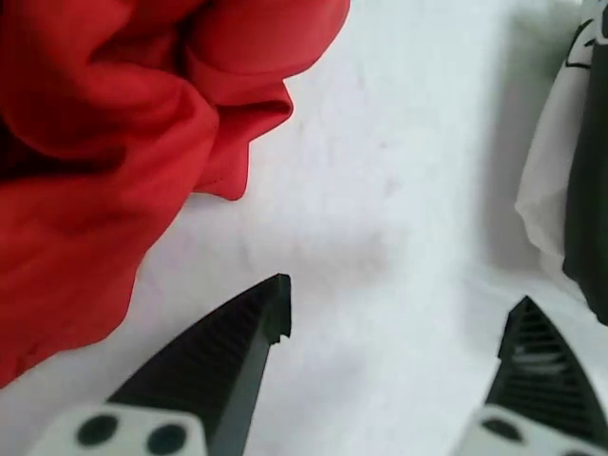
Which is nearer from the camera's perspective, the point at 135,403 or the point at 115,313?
the point at 135,403

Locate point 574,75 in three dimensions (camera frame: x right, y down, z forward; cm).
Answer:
(10.2, -6.0, 16.9)

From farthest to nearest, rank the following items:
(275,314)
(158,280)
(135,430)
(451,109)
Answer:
1. (451,109)
2. (158,280)
3. (275,314)
4. (135,430)

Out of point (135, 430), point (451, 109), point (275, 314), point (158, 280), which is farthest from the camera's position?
point (451, 109)

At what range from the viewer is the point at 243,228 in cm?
15.8

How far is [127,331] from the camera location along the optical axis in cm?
14.4

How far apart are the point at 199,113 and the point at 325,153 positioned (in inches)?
2.41

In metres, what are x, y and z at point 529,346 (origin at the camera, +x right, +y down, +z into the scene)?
(0.049, 0.027, 0.097)

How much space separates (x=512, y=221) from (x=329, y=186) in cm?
7.6

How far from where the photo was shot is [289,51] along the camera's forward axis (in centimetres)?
11.5

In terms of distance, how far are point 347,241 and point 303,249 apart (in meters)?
0.017

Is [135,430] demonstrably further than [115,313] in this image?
No

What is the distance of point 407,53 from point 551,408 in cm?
15.2

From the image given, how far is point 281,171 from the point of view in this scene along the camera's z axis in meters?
0.165

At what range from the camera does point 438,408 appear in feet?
0.500

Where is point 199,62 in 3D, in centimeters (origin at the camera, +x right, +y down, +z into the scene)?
(-3.1, -4.5, 11.7)

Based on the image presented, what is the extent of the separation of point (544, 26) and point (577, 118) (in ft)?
0.219

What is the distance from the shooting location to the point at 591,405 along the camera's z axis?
0.080 metres

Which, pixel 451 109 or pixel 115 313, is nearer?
pixel 115 313

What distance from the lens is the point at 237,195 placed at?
0.157m

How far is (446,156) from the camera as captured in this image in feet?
0.580

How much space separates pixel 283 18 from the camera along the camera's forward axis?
0.108m

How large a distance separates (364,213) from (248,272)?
5.0cm
